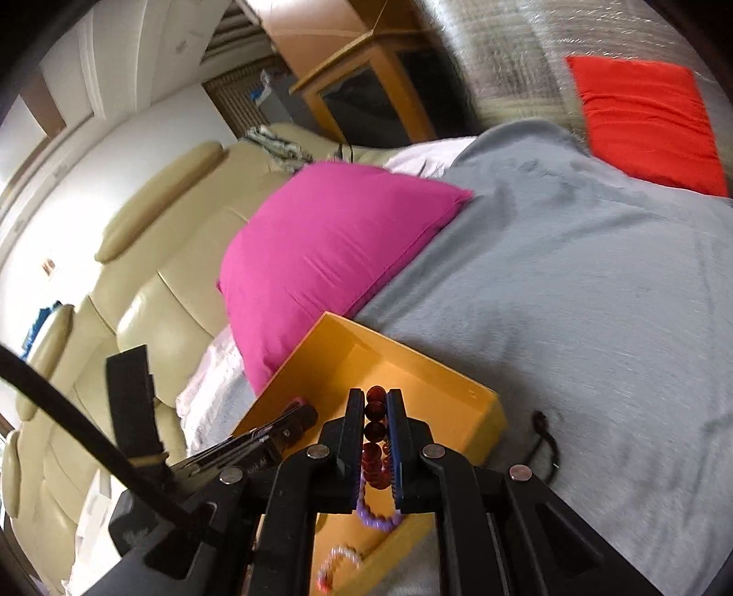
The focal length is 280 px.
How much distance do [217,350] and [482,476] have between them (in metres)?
0.57

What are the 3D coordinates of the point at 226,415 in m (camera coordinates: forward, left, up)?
(0.378, 0.224, -0.142)

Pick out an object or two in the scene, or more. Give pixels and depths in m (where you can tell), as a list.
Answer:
- red bead bracelet [374,413]
- beige sofa [151,275]: 0.557 m
- pale pearl bracelet [337,557]
- box [477,404]
- grey blanket [573,284]: 0.244 m

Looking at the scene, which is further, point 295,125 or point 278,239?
point 295,125

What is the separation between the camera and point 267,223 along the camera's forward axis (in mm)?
418

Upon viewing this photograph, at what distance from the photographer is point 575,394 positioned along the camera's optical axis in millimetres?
181

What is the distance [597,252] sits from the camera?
0.25m

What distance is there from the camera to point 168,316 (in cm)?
52.2

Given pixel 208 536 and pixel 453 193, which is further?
pixel 453 193

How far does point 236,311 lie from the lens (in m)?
0.37

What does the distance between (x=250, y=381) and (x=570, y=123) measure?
3.298 ft

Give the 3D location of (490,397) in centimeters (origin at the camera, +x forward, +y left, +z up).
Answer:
(15.7, -7.2, -4.5)

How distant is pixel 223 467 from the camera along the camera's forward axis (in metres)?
0.12

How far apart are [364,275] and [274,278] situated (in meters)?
0.12

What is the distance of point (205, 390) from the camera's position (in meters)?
0.47

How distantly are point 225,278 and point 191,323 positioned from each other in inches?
7.47

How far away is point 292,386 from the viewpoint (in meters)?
0.29

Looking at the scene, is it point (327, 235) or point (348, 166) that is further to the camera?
point (348, 166)
